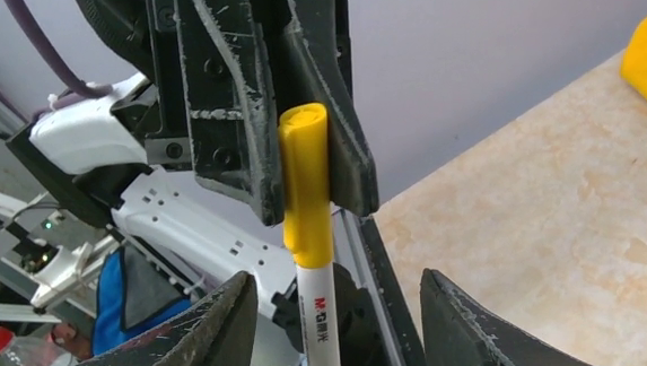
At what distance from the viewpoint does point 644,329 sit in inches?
15.87

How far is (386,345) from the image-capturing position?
56.1 centimetres

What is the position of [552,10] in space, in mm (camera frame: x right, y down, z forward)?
(344, -258, 724)

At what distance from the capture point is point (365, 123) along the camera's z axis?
78.0cm

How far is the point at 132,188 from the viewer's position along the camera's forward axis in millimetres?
512

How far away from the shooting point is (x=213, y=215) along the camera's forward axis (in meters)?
0.52

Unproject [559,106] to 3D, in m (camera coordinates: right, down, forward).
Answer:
(0.344, -0.111, 0.697)

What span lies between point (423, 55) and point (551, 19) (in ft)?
0.66

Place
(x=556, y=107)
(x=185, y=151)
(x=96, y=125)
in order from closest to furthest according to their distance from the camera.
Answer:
(x=185, y=151) < (x=96, y=125) < (x=556, y=107)

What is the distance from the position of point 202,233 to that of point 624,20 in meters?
0.71

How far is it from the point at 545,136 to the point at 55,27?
2.170 ft

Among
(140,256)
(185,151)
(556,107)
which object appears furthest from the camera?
(140,256)

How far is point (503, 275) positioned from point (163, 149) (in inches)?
18.16

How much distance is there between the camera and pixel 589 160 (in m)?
0.58

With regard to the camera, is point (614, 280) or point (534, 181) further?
point (534, 181)

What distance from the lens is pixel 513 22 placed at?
28.60 inches

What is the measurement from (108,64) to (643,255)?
67.5cm

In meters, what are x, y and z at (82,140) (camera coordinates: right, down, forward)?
(-0.204, -0.035, 0.428)

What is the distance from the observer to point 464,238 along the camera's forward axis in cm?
61.9

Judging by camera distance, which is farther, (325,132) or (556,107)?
(556,107)

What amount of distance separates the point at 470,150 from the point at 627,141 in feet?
0.75

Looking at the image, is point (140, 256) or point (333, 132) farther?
point (140, 256)

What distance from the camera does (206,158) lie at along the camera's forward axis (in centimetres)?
15.1
